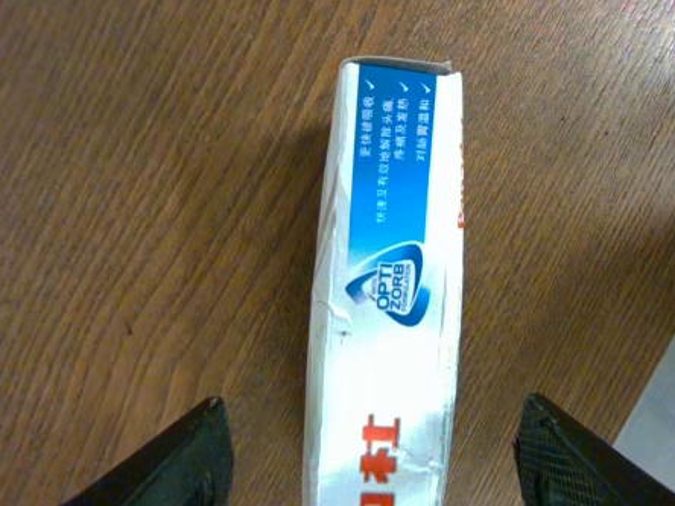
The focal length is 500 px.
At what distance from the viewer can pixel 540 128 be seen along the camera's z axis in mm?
140

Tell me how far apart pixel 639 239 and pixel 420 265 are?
0.09 meters

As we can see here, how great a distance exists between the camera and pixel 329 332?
0.325 feet

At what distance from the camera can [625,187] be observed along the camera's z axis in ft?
0.46

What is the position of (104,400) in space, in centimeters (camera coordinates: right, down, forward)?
(-7.2, 4.5, 15.9)

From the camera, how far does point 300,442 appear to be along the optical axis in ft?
0.50

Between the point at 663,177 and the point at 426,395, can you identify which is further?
the point at 663,177

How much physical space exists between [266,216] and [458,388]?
0.08 meters

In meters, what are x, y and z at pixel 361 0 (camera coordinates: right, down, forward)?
(0.007, -0.073, 0.141)

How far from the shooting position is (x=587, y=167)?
13.9 cm

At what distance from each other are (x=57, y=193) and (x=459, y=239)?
0.12 meters

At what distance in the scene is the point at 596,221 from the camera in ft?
0.46

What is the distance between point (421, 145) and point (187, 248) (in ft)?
0.28

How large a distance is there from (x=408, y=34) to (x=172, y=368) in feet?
0.40

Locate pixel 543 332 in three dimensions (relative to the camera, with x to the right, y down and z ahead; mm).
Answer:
(62, 24, 144)

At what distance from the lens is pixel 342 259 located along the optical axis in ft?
0.32

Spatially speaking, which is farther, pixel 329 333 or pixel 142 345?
pixel 142 345

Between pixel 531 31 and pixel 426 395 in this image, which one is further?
pixel 531 31

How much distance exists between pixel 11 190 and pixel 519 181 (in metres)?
0.15

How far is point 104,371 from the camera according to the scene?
0.519ft

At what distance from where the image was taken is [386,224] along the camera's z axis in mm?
95
